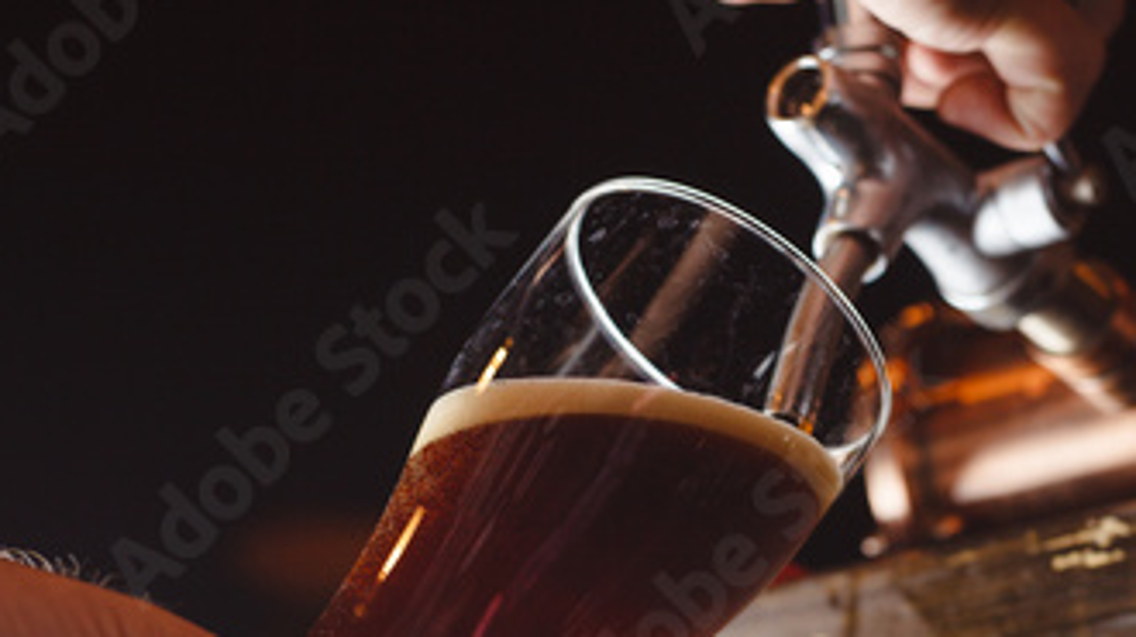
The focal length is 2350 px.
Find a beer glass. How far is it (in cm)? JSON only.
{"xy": [535, 587], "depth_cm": 46.7}
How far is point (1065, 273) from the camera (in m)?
0.621
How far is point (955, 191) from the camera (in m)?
0.617
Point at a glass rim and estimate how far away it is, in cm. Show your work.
Position in the image: (752, 228)
Edge pixels: (576, 201), (889, 373)
Apparent span = √((889 - 576)² + (373 - 201)²) = 357 px
Actual span ≈ 7.3 cm
Depth = focal length · actual span / apparent span = 2350 · 7.3 / 357 = 48.1 cm
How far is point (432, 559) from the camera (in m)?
0.477
